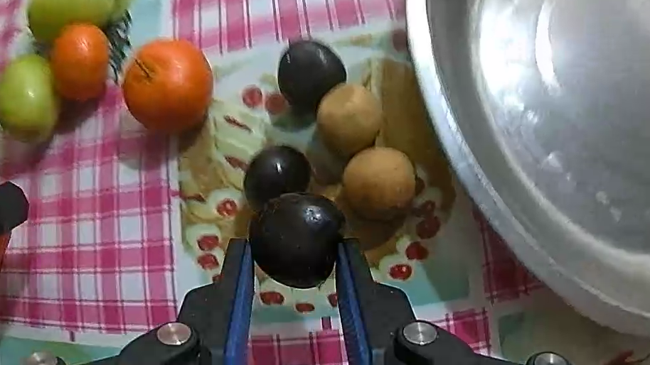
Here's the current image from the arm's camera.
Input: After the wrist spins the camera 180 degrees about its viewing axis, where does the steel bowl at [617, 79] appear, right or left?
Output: Left
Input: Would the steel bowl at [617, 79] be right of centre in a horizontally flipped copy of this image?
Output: No
